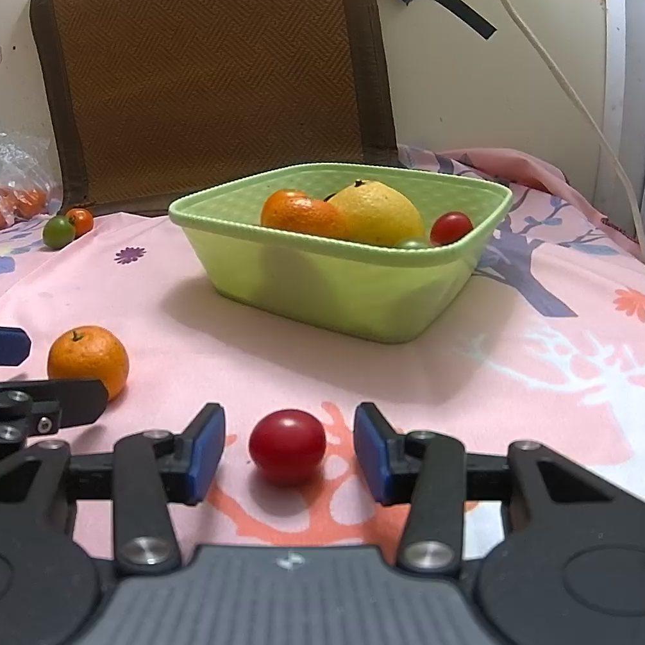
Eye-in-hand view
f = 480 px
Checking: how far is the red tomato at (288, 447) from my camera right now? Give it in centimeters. The camera is 14.6 cm from the red tomato at (288, 447).
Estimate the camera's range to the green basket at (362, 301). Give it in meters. Its depth is about 0.212 m.
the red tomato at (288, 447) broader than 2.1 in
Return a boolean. False
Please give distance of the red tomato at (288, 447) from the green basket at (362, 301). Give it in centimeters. Around 8.7 cm.
